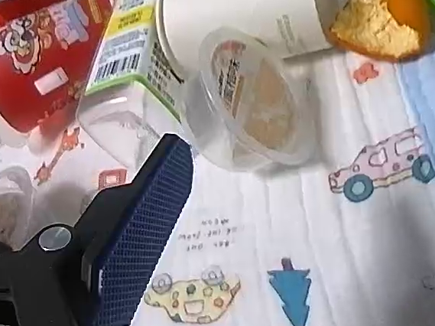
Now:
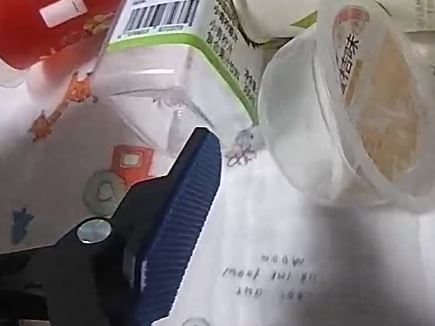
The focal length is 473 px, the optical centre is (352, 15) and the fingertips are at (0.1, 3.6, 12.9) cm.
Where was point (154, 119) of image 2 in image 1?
[122, 142]
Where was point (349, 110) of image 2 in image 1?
[237, 109]
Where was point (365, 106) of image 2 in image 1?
[251, 106]
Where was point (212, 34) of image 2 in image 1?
[151, 74]
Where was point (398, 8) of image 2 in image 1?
[271, 40]
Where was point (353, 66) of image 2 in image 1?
[237, 80]
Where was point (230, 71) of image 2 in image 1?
[167, 99]
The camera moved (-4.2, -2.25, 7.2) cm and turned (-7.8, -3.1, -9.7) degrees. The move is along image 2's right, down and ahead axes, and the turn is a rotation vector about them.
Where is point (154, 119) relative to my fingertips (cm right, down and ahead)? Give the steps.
In image 1: (122, 142)
Lens distortion: large, but it mostly cancels out here
Without the rotation = (122, 142) rotated by (7.8, 3.1, 9.7) degrees = (145, 37)
Disparity in y = 37 − 119 = -82 px
Pixels from centre = 37 − 15 = 22 px
Depth = (focal length × move down − pixels from centre × move ahead) / disparity = (473 × (-2.25) − 22 × 7.2) / (-82) = (-1064.25 − 158.4) / (-82) = -1222.65 / (-82) = 14.9 cm
Right of the camera ≈ -6.8 cm
Down from the camera ≈ 3.6 cm
From the fingertips = (right, down, depth) − fingertips = (-6.8, 3.6, 14.9) − (0.1, 3.6, 12.9) = (-6.9, 0.0, 2.0) cm
Would the fingertips close on that exact spot? no
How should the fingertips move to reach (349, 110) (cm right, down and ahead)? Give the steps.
In image 1: (237, 109)
Lens distortion: small
Without the rotation = (237, 109) rotated by (7.8, 3.1, 9.7) degrees = (257, 25)
Disparity in x = 257 − 349 = -92 px
Pixels from centre = 257 − 352 = -95 px
Depth = (focal length × move right − pixels from centre × move ahead) / disparity = (473 × (-4.2) − (-95) × 7.2) / (-92) = (-1986.6 − (-684)) / (-92) = -1302.6 / (-92) = 14.2 cm
Right of the camera = (x − centre x) × depth / focal length = (349 − 352) × 14.2 / 473 = -0.1 cm
Down from the camera = (y − centre y) × depth / focal length = (110 − 15) × 14.2 / 473 = 2.9 cm
From the fingertips = (right, down, depth) − fingertips = (-0.1, 2.9, 14.2) − (0.1, 3.6, 12.9) = (-0.2, -0.7, 1.3) cm
Would the fingertips close on that exact spot? maybe
